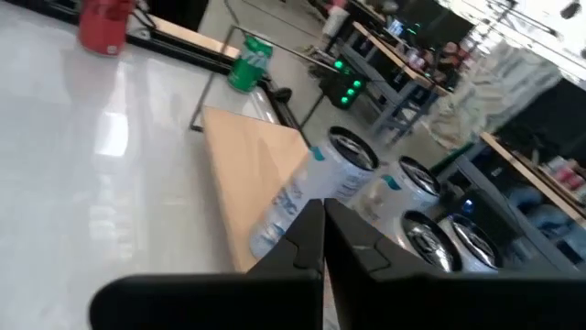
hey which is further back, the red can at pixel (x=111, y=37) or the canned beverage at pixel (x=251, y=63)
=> The canned beverage.
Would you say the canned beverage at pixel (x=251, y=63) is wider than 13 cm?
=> No.
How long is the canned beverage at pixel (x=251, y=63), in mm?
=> ~116 mm.
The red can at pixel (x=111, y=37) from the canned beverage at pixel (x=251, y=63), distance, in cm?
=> ~25.7 cm.
